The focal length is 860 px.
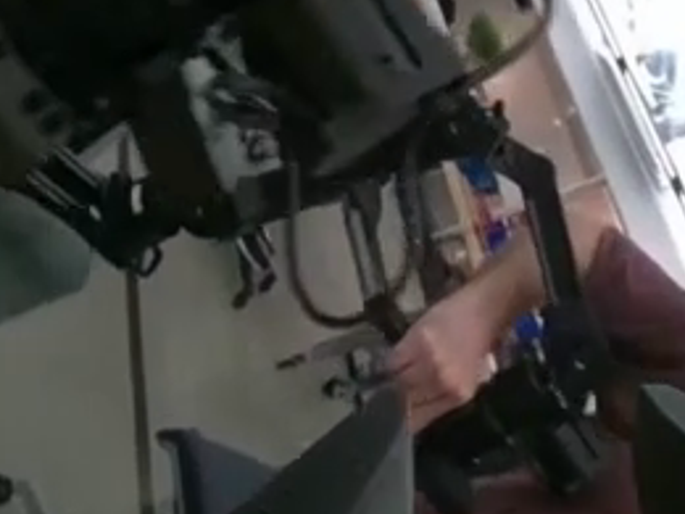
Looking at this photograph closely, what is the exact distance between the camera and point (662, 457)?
0.09m

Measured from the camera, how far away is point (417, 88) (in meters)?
0.33

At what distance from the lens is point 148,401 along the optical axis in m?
2.60

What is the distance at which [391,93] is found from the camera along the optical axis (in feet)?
1.06

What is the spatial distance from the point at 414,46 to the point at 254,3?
64mm

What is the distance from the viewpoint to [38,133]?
33.1cm

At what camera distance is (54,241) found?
0.44 m

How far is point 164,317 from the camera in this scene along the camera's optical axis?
9.548 ft

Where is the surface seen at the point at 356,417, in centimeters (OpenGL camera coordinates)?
(0.2, -1.8, -9.6)

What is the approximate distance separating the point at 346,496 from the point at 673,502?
3.7 centimetres

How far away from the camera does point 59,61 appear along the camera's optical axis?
349mm

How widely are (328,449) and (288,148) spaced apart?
0.26m

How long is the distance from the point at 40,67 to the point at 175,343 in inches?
102.62

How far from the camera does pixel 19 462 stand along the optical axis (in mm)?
2038

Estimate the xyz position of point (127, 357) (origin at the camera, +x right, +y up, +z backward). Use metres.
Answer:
(-0.631, -0.300, -2.627)

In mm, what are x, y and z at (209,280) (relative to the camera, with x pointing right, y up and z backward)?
(-496, -92, -3341)
